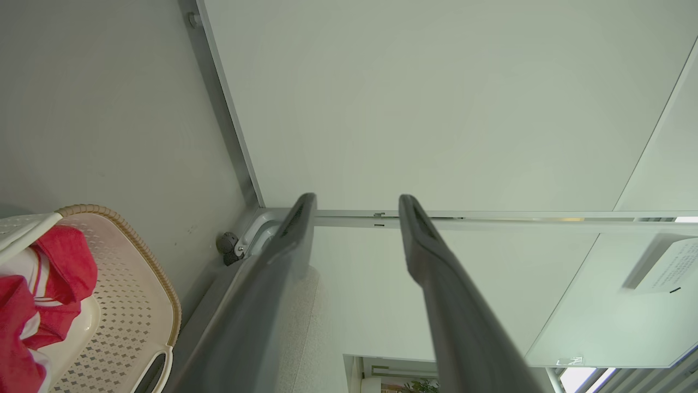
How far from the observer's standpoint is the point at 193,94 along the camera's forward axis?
0.75 metres

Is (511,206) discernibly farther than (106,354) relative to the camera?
Yes

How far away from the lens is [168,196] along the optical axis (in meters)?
0.66

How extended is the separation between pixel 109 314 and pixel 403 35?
85.1 cm

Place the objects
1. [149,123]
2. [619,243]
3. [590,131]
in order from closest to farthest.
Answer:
1. [149,123]
2. [590,131]
3. [619,243]

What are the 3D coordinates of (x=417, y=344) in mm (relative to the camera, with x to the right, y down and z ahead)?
(328, 652, 1266)

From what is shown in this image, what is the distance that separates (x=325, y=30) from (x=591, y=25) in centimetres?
63.1

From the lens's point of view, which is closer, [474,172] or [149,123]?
[149,123]

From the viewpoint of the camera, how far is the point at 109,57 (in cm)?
50.1

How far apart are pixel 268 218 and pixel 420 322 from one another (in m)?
0.80

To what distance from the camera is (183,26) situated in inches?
27.84

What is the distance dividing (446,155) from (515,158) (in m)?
0.20

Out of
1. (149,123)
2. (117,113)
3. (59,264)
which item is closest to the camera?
(59,264)

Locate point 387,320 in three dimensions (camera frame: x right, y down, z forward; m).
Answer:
(0.172, 0.502, 1.190)

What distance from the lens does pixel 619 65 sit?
62.1cm

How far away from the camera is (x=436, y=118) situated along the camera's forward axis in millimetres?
737

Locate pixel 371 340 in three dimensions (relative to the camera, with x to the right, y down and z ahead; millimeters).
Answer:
(106, 641, 1278)

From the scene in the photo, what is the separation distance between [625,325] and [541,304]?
38.9 centimetres

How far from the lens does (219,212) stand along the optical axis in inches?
34.02

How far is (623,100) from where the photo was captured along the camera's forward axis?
26.13 inches

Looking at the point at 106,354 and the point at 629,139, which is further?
the point at 629,139

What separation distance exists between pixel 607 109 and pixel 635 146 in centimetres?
16.3

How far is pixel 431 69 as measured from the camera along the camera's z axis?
2.214 feet
